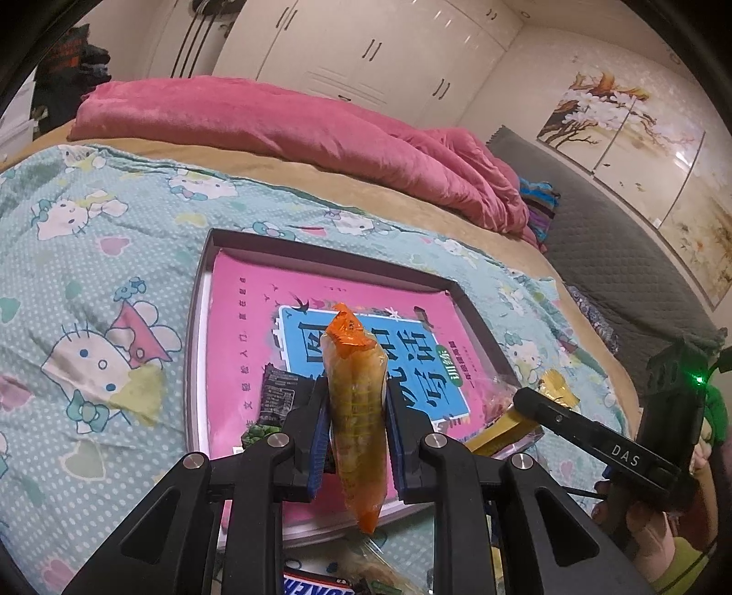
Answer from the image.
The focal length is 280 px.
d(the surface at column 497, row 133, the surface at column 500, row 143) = 12.7 centimetres
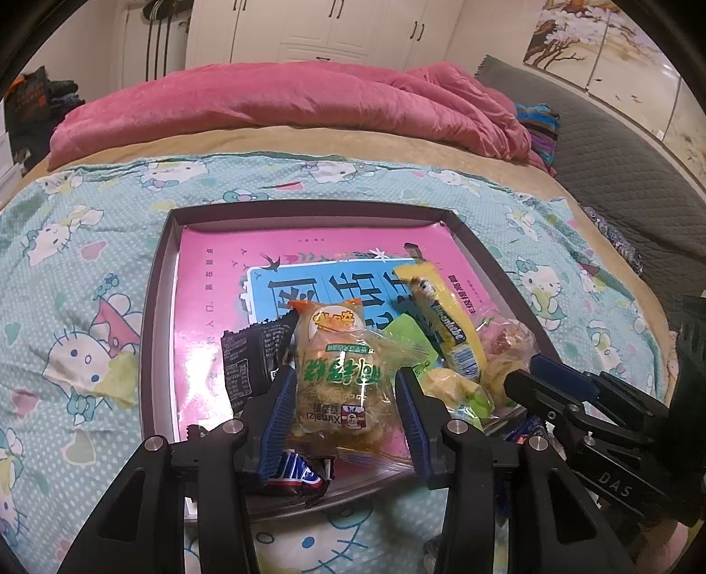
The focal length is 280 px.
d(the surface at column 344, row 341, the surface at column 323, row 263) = 12.0 centimetres
